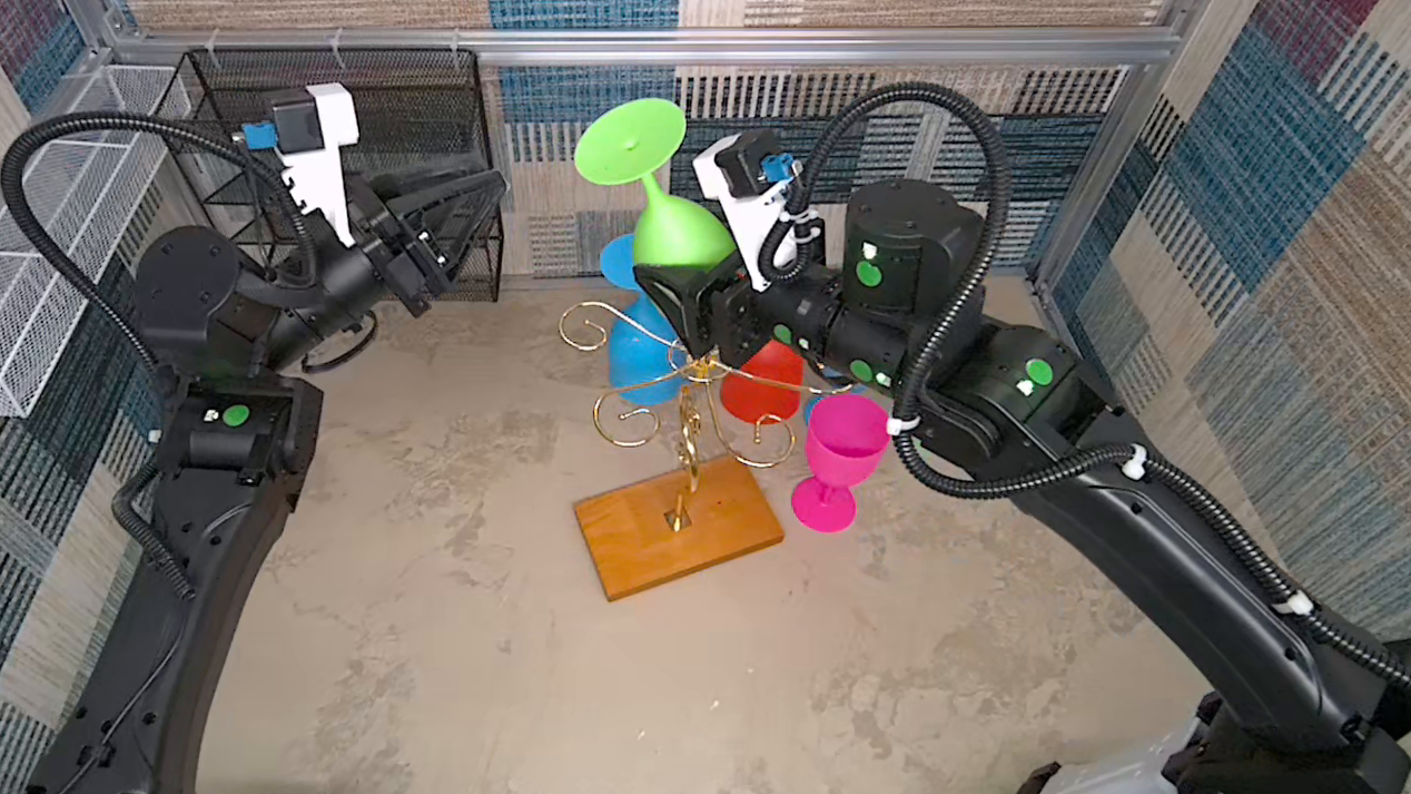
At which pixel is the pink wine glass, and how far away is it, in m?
(822, 505), 0.985 m
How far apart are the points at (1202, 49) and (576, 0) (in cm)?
69.4
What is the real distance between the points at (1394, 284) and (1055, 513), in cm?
51.4
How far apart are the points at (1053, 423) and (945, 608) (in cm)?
55.5
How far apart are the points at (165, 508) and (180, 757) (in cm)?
13.2
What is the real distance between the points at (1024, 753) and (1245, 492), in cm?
36.6
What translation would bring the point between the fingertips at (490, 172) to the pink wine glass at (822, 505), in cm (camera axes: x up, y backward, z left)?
-29.5, -41.2, -32.9
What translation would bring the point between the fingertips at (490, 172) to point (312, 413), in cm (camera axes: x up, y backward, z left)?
-16.2, 3.5, 10.8
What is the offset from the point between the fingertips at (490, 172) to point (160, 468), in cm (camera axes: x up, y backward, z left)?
-19.1, 8.3, 18.0
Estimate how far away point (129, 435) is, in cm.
99.6
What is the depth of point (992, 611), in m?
0.916
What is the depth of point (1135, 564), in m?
0.435
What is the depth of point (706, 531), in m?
0.961
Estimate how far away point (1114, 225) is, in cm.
110.8
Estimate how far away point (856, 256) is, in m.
0.455
